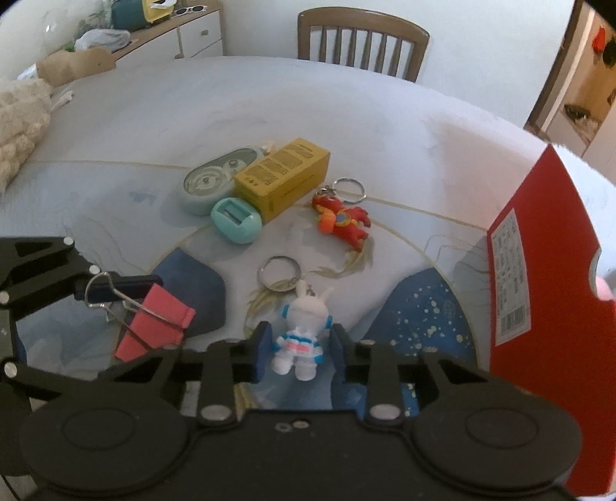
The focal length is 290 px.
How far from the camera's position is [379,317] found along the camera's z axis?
18.0 cm

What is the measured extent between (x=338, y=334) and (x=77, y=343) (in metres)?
0.19

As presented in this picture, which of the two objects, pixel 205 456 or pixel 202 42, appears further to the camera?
pixel 202 42

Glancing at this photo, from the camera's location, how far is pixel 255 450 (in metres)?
0.05

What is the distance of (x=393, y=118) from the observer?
0.997 ft

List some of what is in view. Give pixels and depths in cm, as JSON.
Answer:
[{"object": "red box", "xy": [539, 239], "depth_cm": 13.8}, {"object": "white keychain", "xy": [298, 339], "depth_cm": 15.4}]

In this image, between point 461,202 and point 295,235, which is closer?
point 295,235

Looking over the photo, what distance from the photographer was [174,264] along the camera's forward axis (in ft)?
0.64

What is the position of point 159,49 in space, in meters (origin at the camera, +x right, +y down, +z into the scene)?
(-0.399, -0.601, 0.562)

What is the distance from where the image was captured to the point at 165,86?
349mm

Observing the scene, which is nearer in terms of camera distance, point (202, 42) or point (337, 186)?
point (337, 186)

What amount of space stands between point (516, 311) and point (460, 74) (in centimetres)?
108.4

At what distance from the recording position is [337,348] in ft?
0.38

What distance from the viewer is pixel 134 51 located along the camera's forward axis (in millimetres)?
471

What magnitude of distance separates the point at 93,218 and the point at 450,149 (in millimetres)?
384

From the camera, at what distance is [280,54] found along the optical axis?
2.957 ft

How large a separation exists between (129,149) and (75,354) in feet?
0.75

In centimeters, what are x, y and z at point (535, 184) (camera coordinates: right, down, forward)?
(16.4, -5.6, 14.6)
